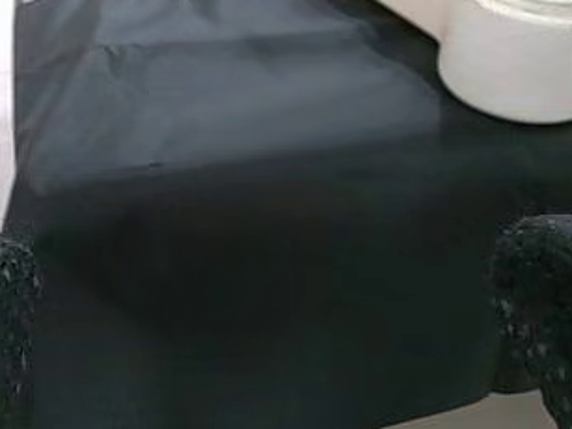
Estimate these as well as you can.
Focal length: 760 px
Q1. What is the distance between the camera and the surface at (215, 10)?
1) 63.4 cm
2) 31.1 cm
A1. 2

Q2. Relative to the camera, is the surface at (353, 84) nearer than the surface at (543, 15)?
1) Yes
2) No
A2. 2

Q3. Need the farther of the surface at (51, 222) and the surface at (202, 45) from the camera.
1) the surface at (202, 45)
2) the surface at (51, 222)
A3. 1

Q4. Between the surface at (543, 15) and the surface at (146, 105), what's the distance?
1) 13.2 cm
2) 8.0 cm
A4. 1

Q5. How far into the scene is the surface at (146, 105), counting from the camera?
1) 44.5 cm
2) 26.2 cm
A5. 2

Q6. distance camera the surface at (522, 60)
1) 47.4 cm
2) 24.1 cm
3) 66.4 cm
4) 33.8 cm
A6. 2

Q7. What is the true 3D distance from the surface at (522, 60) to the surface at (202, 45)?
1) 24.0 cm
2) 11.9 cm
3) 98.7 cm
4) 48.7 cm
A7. 2

